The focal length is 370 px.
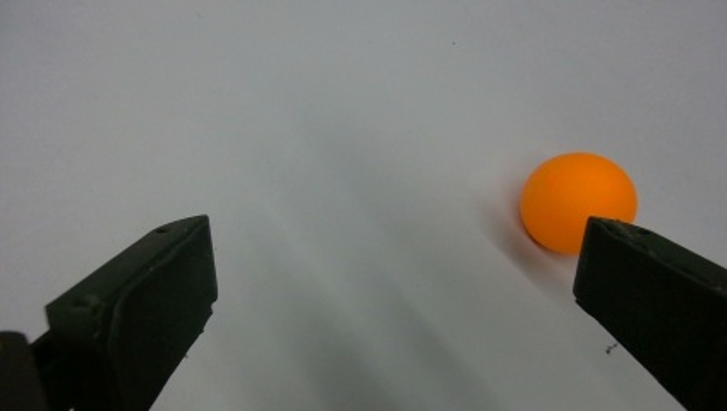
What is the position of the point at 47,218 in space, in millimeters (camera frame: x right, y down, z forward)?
(-122, 5, 143)

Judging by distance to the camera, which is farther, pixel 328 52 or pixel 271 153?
pixel 328 52

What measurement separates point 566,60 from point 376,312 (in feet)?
0.580

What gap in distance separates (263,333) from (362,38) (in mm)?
155

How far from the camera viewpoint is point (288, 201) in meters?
0.156

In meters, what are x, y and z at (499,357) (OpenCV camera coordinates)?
(0.051, 0.056, 0.137)

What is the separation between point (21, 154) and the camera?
0.153 meters

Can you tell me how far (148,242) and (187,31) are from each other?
0.524ft

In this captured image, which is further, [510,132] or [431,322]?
[510,132]

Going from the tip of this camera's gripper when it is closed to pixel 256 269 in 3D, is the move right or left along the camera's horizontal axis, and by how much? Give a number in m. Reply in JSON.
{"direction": "left", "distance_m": 0.050}

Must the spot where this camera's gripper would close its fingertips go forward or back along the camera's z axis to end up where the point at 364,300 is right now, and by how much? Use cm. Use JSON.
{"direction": "forward", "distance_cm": 2.9}

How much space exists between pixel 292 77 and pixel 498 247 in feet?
0.410

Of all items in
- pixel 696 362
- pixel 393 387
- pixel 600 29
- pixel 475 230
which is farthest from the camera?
pixel 600 29

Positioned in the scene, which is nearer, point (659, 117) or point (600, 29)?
point (659, 117)

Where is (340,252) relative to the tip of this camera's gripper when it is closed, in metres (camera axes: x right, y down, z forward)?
(-0.018, 0.012, 0.036)

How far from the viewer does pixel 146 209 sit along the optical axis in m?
0.148

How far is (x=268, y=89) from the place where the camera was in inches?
7.05

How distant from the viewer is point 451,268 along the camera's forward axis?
0.493 feet

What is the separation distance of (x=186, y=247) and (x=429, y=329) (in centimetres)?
9.7

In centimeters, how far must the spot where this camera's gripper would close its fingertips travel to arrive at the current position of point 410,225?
4.5

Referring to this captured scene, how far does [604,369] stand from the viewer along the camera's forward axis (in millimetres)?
139

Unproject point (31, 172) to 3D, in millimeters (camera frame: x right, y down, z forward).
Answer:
(-135, -13, 151)

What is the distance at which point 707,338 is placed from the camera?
6.1 centimetres

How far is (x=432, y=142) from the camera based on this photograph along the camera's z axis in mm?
175

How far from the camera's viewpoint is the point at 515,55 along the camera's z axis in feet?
0.674

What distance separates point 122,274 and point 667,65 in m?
0.280

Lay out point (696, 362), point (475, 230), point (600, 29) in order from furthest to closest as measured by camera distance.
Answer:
1. point (600, 29)
2. point (475, 230)
3. point (696, 362)
